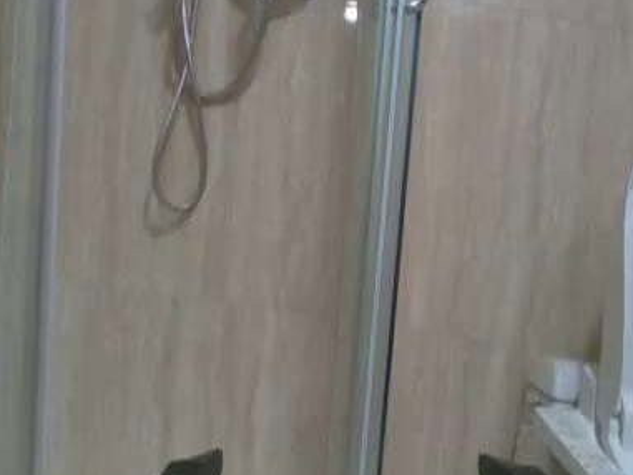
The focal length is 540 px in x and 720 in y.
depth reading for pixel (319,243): 125 cm
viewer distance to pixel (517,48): 129 cm
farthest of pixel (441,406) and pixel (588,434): Pixel (441,406)
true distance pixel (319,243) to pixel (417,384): 34 cm
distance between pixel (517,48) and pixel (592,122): 22 cm
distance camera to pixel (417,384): 125 cm
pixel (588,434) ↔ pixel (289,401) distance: 62 cm
